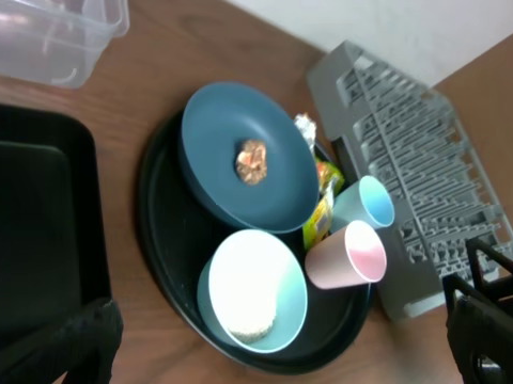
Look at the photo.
Left or right of the gripper: the bowl at pixel (252, 268)? Tell me briefly.
=> Left!
Distance from the jaw tips to the pink cup at pixel (346, 259) along the approach axis? No need to be exact. Tell me briefly.
=> Roughly 0.24 m ahead of the tips.
Which way is the pink cup at pixel (346, 259), left or right of the gripper jaws? Tell me briefly.
=> Right!
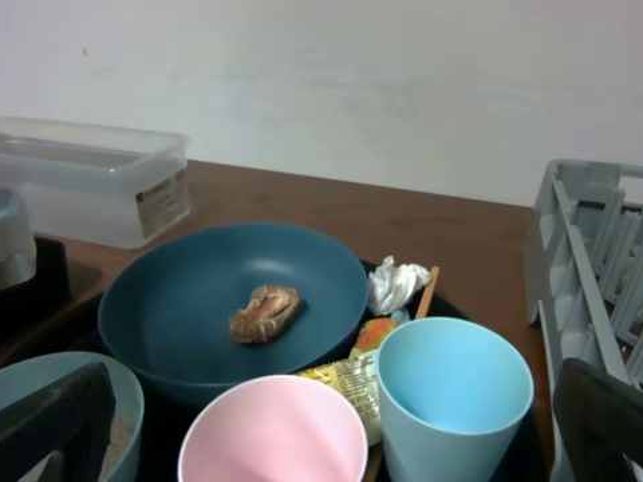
Left or right of the gripper: the pink cup at pixel (276, 433)? Tell me briefly.
=> Left!
Distance from the jaw tips to the bowl at pixel (174, 295) along the approach axis? No need to be exact. Tell me briefly.
=> Roughly 0.25 m ahead of the tips.
Which way is the bowl at pixel (174, 295), left or right of the gripper jaws? Tell me briefly.
=> Left!
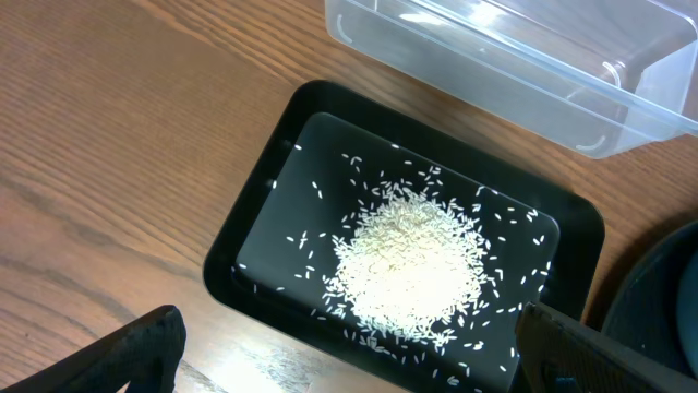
Left or right of the gripper: the black rectangular tray at pixel (335, 123)? Tell me briefly.
=> Left!
Distance from the jaw tips to the black rectangular tray at pixel (335, 123) along the approach axis? No need to be exact. Tell me briefly.
=> Roughly 0.24 m ahead of the tips.
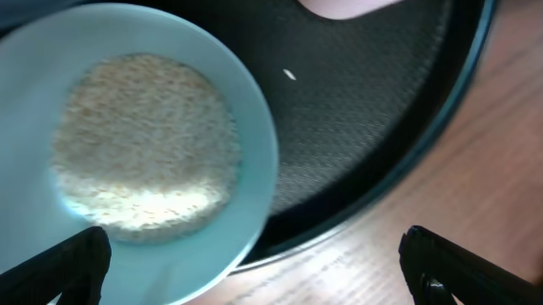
Left or right of the gripper: the bowl at pixel (13, 218)? Tell me briefly.
=> Left!
